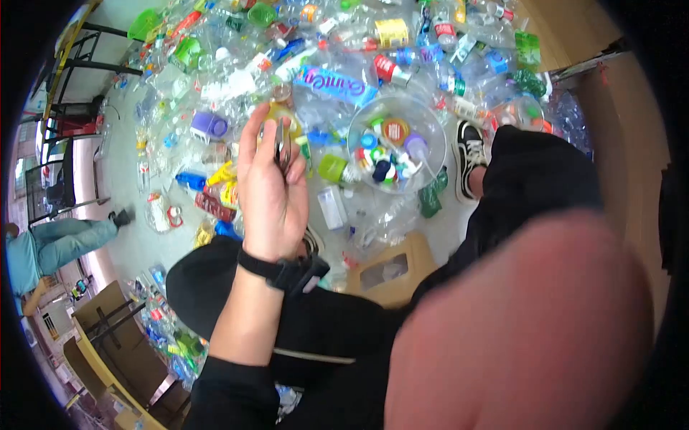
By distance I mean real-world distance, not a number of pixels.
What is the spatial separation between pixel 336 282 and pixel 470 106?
73.6 cm

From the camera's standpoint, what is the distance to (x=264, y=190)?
19.6 cm

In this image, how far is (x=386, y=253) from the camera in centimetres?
69.9

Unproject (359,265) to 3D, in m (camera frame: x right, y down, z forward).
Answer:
(0.059, 0.155, 0.723)

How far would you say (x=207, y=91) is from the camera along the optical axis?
20.35 inches

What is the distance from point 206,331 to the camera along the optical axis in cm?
20.8

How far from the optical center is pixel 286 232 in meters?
0.216

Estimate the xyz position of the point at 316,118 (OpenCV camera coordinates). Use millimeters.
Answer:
(-80, -317, 641)

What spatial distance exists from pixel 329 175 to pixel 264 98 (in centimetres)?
31.1

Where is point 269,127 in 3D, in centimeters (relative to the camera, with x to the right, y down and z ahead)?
(-7.8, -9.9, 21.4)

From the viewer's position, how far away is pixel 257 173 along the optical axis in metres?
0.196

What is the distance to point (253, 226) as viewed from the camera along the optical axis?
0.199 m

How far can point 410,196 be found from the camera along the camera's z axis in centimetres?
63.5

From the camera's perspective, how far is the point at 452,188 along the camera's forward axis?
0.647m
